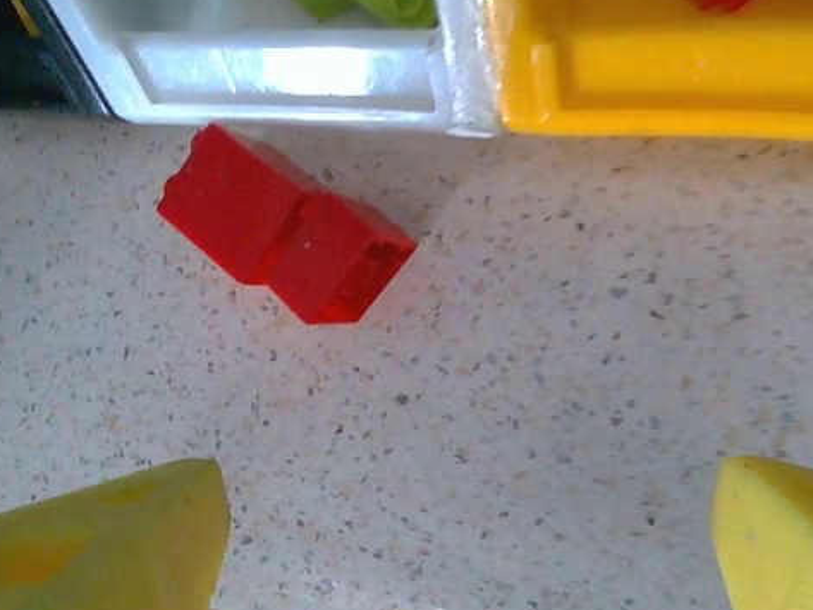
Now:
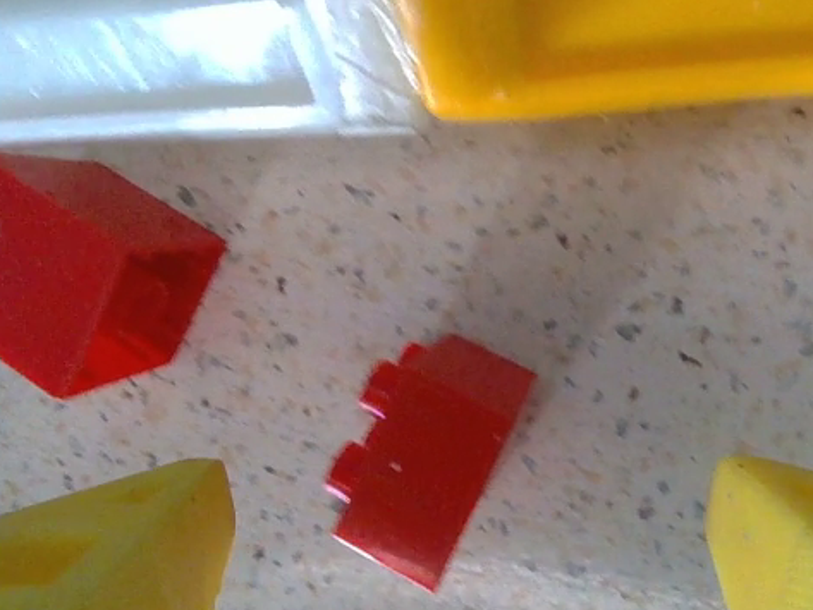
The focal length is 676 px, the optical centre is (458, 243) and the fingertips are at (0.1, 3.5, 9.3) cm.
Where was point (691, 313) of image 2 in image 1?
[661, 284]
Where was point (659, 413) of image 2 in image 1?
[632, 350]
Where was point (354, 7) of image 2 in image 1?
[469, 56]
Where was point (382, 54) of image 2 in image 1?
[481, 85]
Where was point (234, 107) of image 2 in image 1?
[385, 110]
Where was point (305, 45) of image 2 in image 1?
[437, 78]
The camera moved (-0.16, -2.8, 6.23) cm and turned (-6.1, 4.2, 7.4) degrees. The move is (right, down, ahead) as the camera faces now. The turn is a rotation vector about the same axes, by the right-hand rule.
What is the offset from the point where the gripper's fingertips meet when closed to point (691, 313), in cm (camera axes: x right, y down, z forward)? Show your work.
Match in image 1: (661, 284)
Lens distortion: small
Corrected for the turn = (661, 284) rotated by (6.1, -4.2, -7.4) degrees = (607, 189)
Shift in y = 189 − 313 = -124 px
Pixels from centre = 189 − 243 = -54 px
Depth = (focal length × move down − pixels from centre × move ahead) / shift = (676 × (-2.8) − (-54) × 6.23) / (-124) = (-1892.8 − (-336.42)) / (-124) = -1556.38 / (-124) = 12.6 cm
Right of the camera = (x − centre x) × depth / focal length = (691 − 458) × 12.6 / 676 = 4.3 cm
Down from the camera = (y − centre y) × depth / focal length = (313 − 243) × 12.6 / 676 = 1.3 cm
Offset = (right, down, depth) − fingertips = (4.3, 1.3, 12.6) − (0.1, 3.5, 9.3) = (4.2, -2.2, 3.3) cm
Is that point where the fingertips would close? no
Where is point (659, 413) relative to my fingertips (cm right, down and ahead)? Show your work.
Match in image 1: (632, 350)
Lens distortion: small
Corrected for the turn = (632, 350) rotated by (6.1, -4.2, -7.4) degrees = (586, 257)
Shift in y = 257 − 413 = -156 px
Pixels from centre = 257 − 243 = 14 px
Depth = (focal length × move down − pixels from centre × move ahead) / shift = (676 × (-2.8) − 14 × 6.23) / (-156) = (-1892.8 − 87.22) / (-156) = -1980.02 / (-156) = 12.7 cm
Right of the camera = (x − centre x) × depth / focal length = (659 − 458) × 12.7 / 676 = 3.8 cm
Down from the camera = (y − centre y) × depth / focal length = (413 − 243) × 12.7 / 676 = 3.2 cm
Offset = (right, down, depth) − fingertips = (3.8, 3.2, 12.7) − (0.1, 3.5, 9.3) = (3.7, -0.3, 3.4) cm
Is that point where the fingertips would close? no
